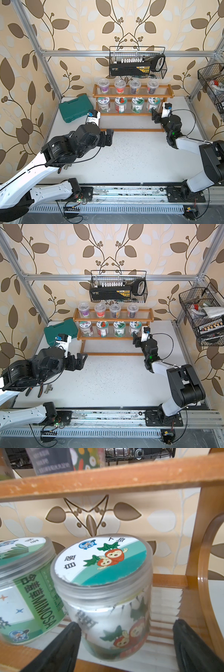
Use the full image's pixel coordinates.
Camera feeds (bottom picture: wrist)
Prompt: Sideways adjustment for the green-labelled MIMOSA jar at (x=6, y=583)? I need it in millimeters.
Response: 99 mm to the left

Prompt: Forward distance along the gripper's pointing direction, fingertips to the seed container at (x=103, y=568)? I need it in millimeters.
Response: 16 mm

Prompt: Shift needed to aim at the seed container at (x=103, y=568), excluding any forward motion? I need it in millimeters.
Response: 16 mm to the left, then 40 mm up

